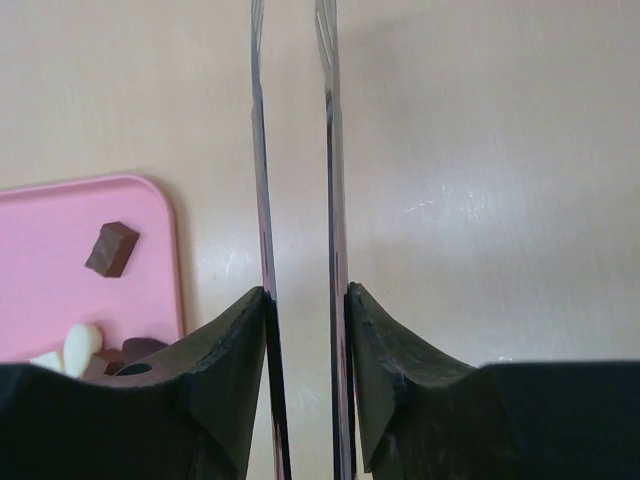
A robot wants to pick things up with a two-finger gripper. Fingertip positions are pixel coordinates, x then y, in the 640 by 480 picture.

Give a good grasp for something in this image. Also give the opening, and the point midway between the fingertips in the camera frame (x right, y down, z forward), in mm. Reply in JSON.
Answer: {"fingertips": [[73, 236], [152, 270]], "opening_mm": 65, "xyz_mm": [-146, 7, 273]}

